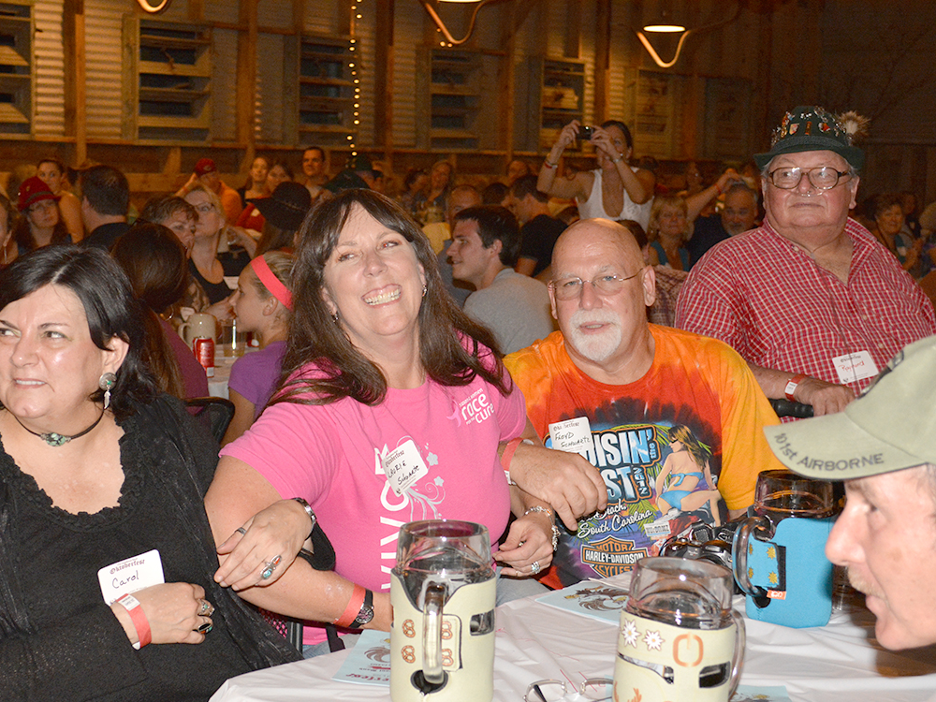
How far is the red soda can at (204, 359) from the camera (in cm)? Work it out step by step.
Opposite edges: (207, 337), (207, 377)
Actual span ~ 18.4 cm
Span in pixels = 377 - 337 = 40 px
Focal length ~ 1000 px
Distance from the camera = focal length * actual span / span in pixels = 1000 * 18.4 / 40 = 460.0 cm
